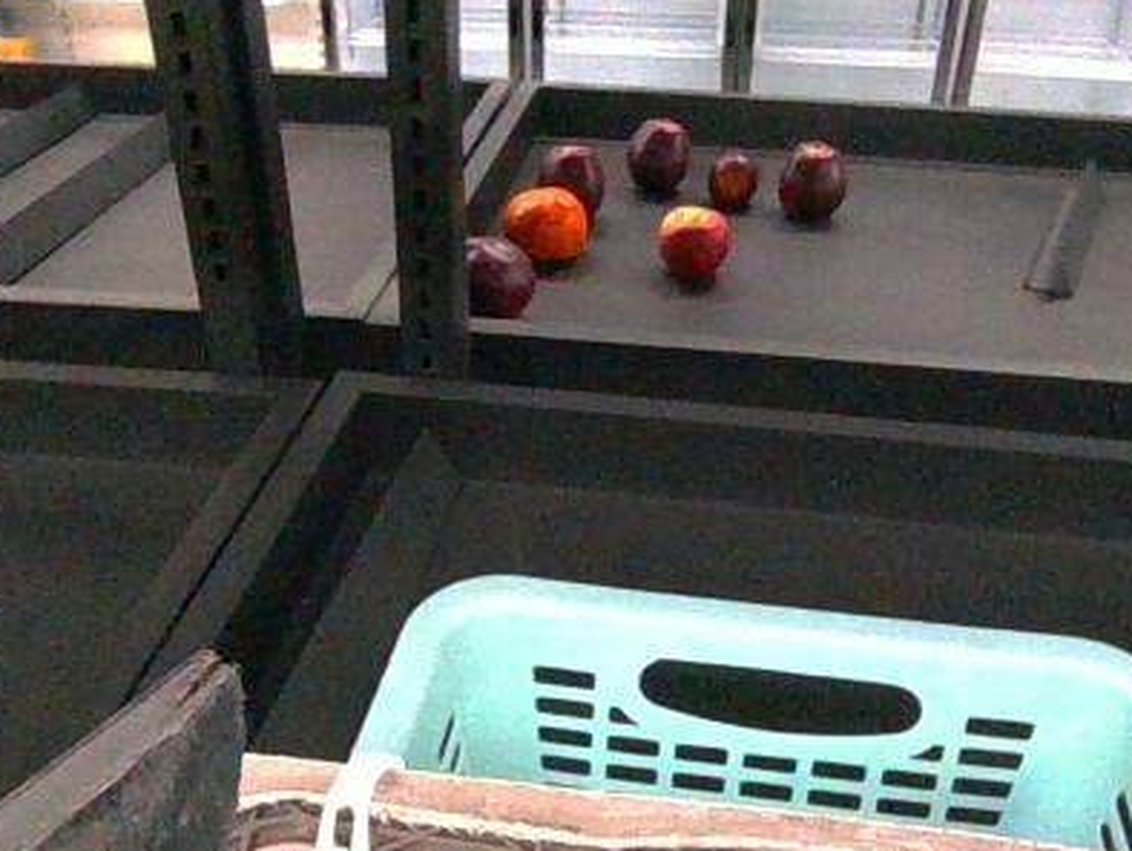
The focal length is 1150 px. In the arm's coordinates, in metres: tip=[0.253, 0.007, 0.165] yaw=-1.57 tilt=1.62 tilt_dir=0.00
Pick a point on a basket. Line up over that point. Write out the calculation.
Basket: pixel (544, 636)
Spot straight below the gripper: below the picture
Error right in the picture ~ -0.024 m
Error up in the picture ~ 0.291 m
Picture right, in the arm's axes = (cos(yaw), sin(yaw)) = (cos(-1.57), sin(-1.57)) = (0.001, -1.000)
Picture up, in the arm's axes = (-sin(yaw), cos(yaw)) = (1.000, 0.001)
Move = error right * picture right + error up * picture up = -0.024 * (0.001, -1.000) + 0.291 * (1.000, 0.001) = (0.291, 0.024) m
Goal = tip + move = (0.253, 0.007) + (0.291, 0.024) = (0.544, 0.031) m
Length of the move = sqrt(0.291**2 + 0.024**2) = 0.292 m
Lined up before moving (within 0.02 m)? 0.292 >= 0.02, so no
